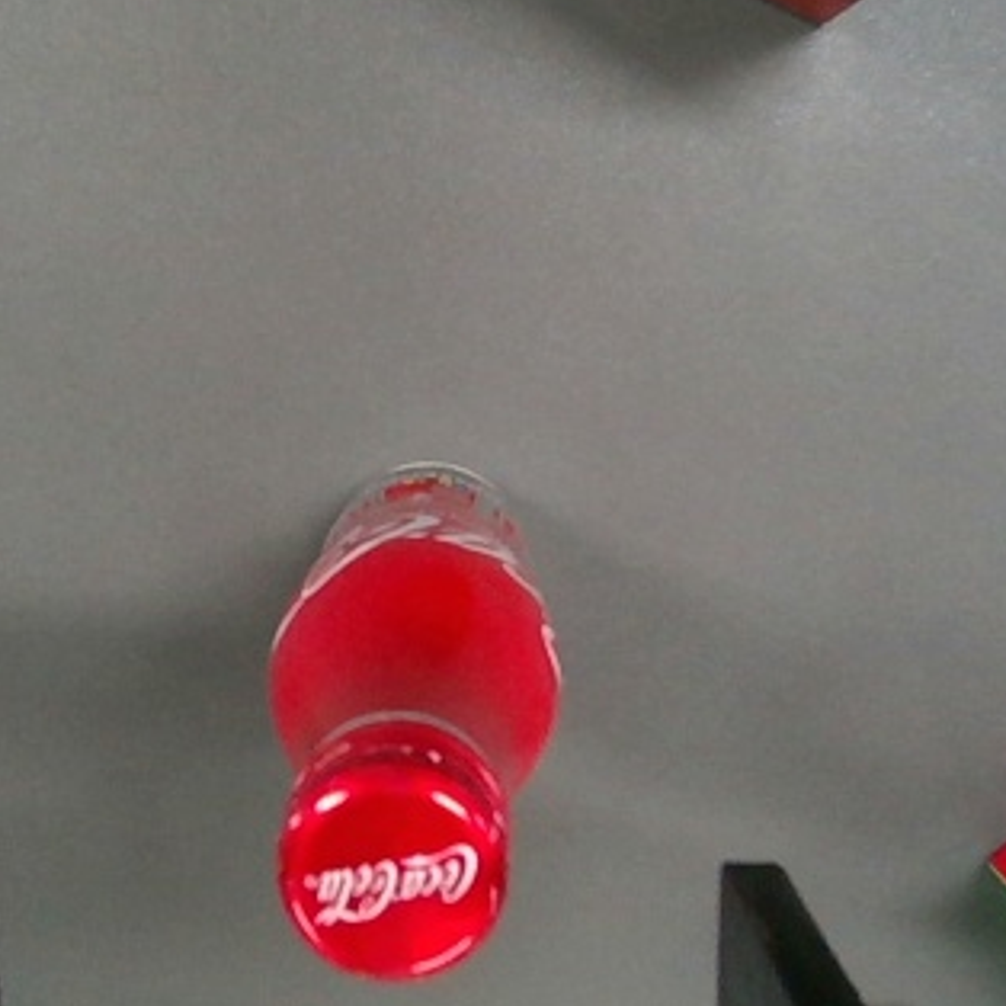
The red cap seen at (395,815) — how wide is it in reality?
26 mm.
